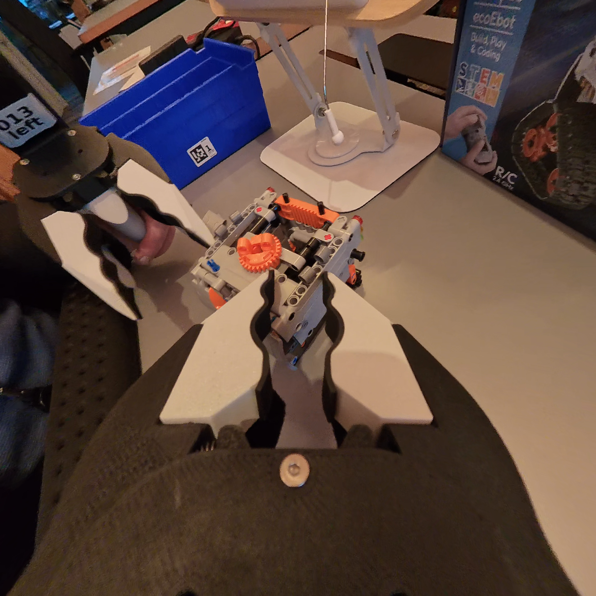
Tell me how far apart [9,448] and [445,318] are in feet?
1.388

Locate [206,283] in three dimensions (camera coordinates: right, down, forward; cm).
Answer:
(-6.5, -1.0, 17.8)

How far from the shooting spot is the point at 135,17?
1.297m

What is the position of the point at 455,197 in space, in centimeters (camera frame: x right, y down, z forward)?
(16.6, -10.6, 26.3)

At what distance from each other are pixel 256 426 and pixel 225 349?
15.8cm

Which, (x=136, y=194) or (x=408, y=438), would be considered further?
(x=136, y=194)

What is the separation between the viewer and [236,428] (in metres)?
0.060

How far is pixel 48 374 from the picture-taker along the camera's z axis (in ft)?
0.959

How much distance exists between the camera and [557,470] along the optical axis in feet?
0.489

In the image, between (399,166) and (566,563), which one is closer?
(566,563)

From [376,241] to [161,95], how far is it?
52.2cm

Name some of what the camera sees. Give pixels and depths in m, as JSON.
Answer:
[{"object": "blue bin", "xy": [180, 106], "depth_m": 0.352}, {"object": "dark toy box", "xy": [522, 97], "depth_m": 0.192}]

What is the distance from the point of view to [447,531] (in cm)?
4.2

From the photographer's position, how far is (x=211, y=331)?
0.293 ft

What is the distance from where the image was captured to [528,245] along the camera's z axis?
0.713 feet

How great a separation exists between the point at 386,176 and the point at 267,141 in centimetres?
23.6

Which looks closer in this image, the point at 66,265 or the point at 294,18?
the point at 66,265

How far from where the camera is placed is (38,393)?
10.73 inches
